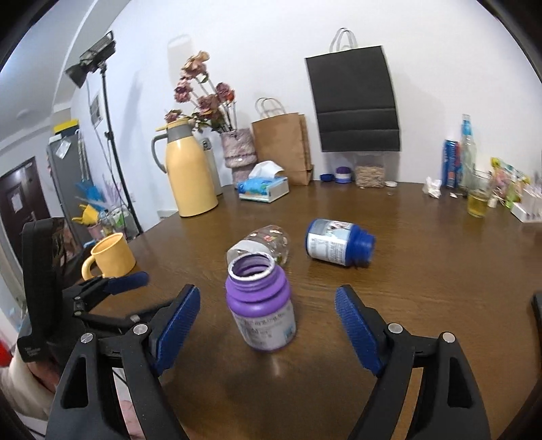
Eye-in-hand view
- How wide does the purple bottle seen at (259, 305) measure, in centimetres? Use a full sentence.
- Measured across, the purple bottle seen at (259, 305) comes to 5.7 centimetres.
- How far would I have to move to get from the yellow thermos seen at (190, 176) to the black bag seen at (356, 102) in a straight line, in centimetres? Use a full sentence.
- The vector from the yellow thermos seen at (190, 176) to the black bag seen at (356, 102) has a length of 53.7 centimetres.
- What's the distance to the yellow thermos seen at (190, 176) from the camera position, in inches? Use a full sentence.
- Looking through the camera, the yellow thermos seen at (190, 176) is about 23.1 inches away.
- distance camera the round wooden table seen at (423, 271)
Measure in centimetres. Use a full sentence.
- The round wooden table seen at (423, 271) appears at a camera distance of 24.5 centimetres.
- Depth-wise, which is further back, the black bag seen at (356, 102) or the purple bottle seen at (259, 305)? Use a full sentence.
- Comparing the purple bottle seen at (259, 305) and the black bag seen at (356, 102), the more distant object is the black bag.
